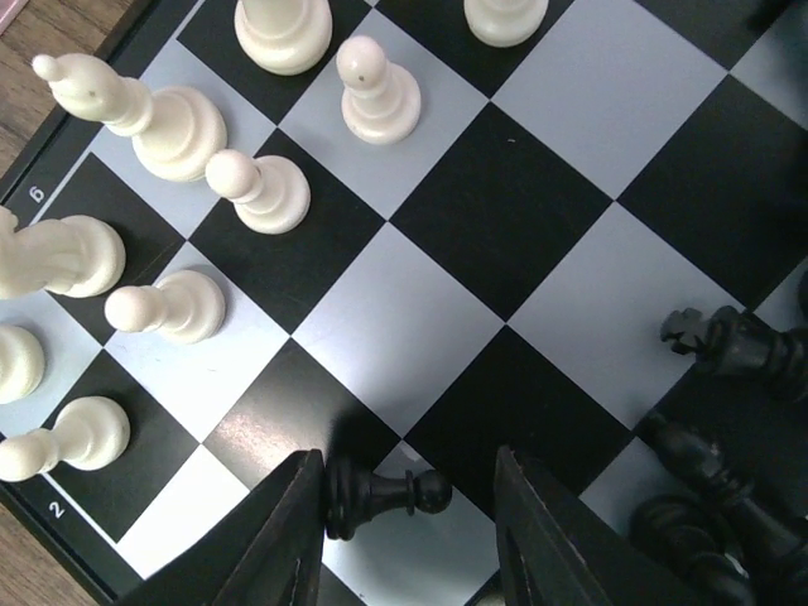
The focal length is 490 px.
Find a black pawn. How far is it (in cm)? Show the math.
Pixel: (360, 495)
Opposite edges: (327, 499), (451, 499)
Span in the image = 451 − 327 = 124 px
Real span ≈ 2.4 cm
Distance = focal length × real span / span in the image = 490 × 2.4 / 124 = 9.5 cm
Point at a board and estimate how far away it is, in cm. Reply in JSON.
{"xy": [475, 284], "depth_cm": 9.8}
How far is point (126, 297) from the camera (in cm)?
8.5
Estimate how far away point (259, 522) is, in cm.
6.5
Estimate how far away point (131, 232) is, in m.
0.11
